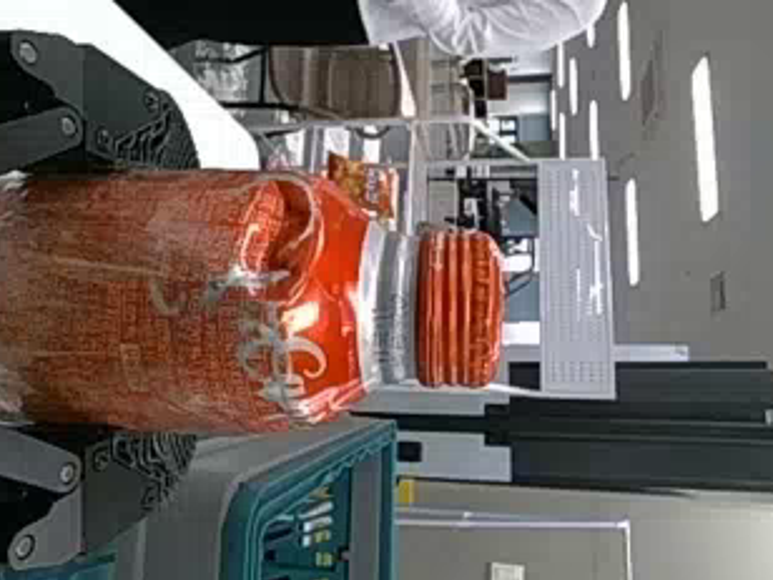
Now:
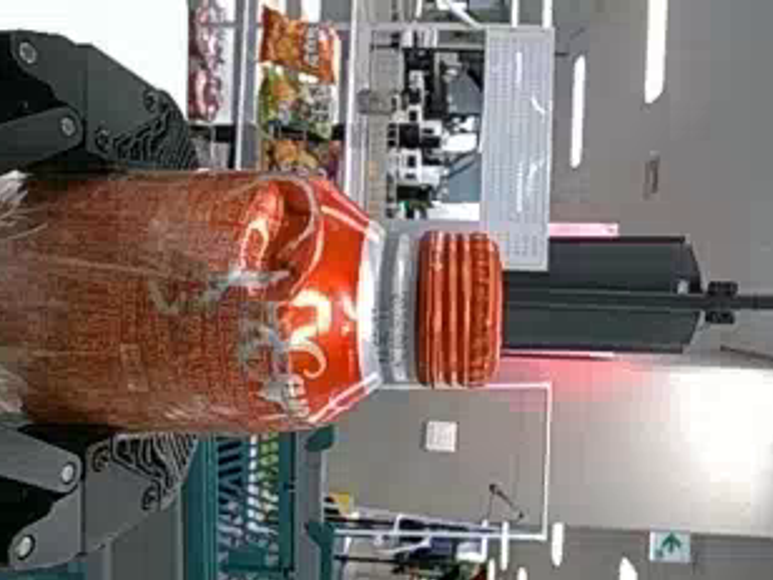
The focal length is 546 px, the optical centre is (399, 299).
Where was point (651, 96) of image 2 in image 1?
[707, 215]
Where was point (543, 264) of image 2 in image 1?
[611, 392]
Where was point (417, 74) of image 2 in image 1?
[471, 200]
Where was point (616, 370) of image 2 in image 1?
[704, 510]
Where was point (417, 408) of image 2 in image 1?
[479, 548]
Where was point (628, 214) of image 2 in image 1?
[698, 335]
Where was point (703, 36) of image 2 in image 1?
[756, 157]
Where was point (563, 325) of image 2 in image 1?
[638, 457]
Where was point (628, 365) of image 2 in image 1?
[719, 505]
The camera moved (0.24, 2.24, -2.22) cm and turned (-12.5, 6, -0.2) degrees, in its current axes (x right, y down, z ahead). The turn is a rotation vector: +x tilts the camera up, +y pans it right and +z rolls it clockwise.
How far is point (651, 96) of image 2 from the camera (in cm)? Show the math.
Match in image 1: (707, 215)
Lens distortion: small
Corrected for the turn = (707, 215) rotated by (12.5, -6, 0.2) degrees = (651, 96)
Disparity in x = 651 - 651 = 0 px, too small to triangulate
Estimated depth ≈ 423.3 cm
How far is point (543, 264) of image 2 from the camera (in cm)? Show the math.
Match in image 1: (611, 392)
Lens distortion: small
Corrected for the turn = (611, 392) rotated by (12.5, -6, 0.2) degrees = (545, 271)
Disparity in y = 271 - 264 = 7 px, too small to triangulate
Estimated depth ≈ 154.0 cm
